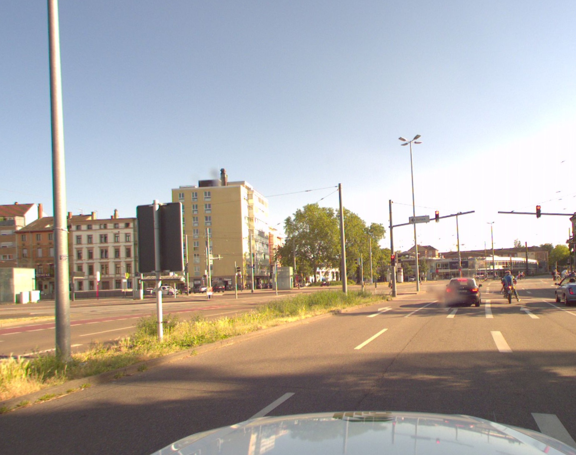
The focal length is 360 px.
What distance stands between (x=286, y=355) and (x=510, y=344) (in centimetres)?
484

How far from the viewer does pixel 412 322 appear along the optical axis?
1079 cm

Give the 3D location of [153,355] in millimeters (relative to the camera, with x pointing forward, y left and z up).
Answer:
(7018, 2413, -2361)

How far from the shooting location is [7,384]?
17.5 ft

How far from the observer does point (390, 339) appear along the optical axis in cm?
812

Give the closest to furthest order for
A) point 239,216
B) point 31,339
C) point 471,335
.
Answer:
point 471,335 → point 31,339 → point 239,216

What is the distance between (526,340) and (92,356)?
882 cm

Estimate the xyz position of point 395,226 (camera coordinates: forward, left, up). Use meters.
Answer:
(26.21, -8.13, 0.10)

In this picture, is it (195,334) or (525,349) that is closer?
(525,349)

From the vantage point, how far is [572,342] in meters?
6.60

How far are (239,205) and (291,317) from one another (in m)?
72.1

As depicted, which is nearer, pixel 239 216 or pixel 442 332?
pixel 442 332

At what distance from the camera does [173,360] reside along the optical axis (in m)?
7.03

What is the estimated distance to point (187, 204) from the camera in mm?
86143

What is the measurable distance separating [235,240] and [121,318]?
6433cm

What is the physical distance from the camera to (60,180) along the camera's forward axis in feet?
23.7

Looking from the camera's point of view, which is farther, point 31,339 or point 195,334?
point 31,339

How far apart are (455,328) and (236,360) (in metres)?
6.12

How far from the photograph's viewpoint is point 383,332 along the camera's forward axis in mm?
9050

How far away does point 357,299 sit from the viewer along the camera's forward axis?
18574mm

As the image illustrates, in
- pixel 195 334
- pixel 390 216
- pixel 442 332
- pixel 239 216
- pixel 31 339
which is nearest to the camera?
pixel 442 332

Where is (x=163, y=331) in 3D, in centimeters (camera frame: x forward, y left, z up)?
(1039, 329, -284)

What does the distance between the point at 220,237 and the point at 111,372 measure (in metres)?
78.6
